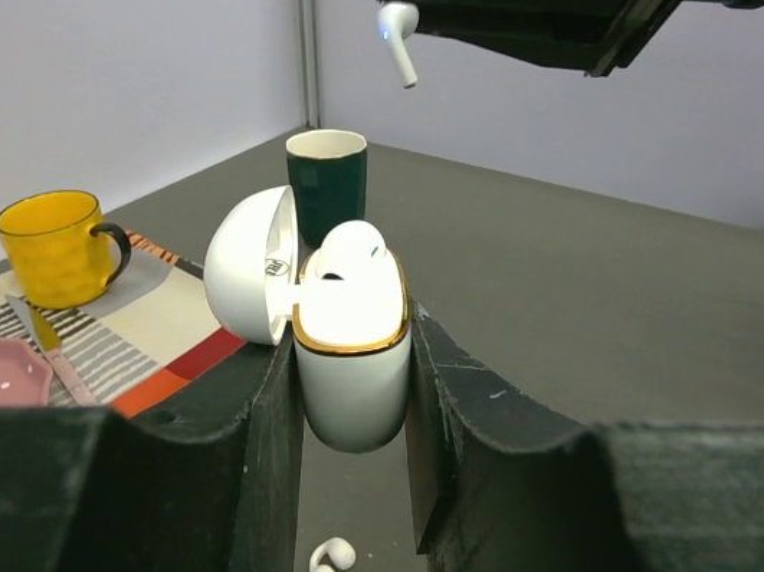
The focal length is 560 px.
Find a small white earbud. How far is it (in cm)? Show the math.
Location: (399, 17)
Opposite edges: (398, 2), (398, 71)
Size in pixels = 71 - 2 = 69 px
True size ≈ 2.3 cm
Distance = focal length · true size / size in pixels = 560 · 2.3 / 69 = 18.7 cm
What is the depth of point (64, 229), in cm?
48.4
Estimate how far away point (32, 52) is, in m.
0.608
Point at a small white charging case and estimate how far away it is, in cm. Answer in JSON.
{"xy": [348, 305], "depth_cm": 10.7}
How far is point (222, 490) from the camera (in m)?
0.057
